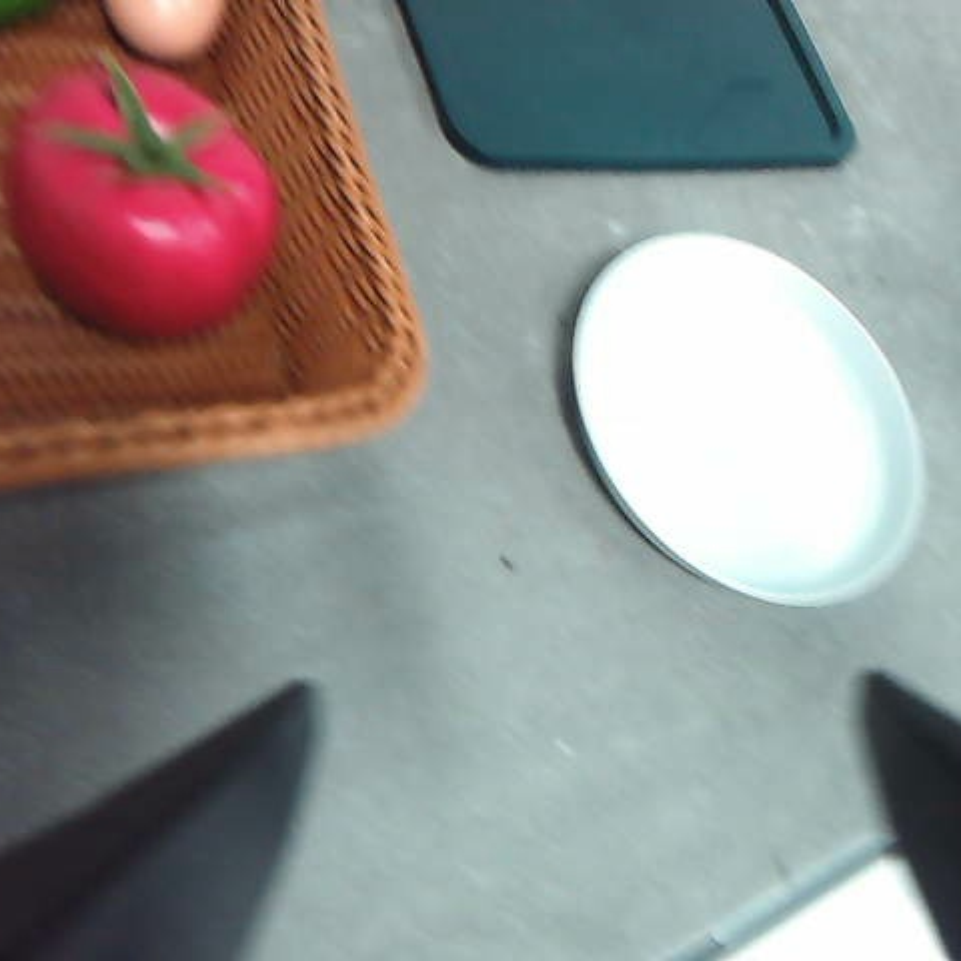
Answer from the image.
Moving left or right — which one takes the gripper toward the tomato near x=139, y=197?
left
In the camera view, which horizontal direction from the wicker basket near x=367, y=301 is the gripper in?
right
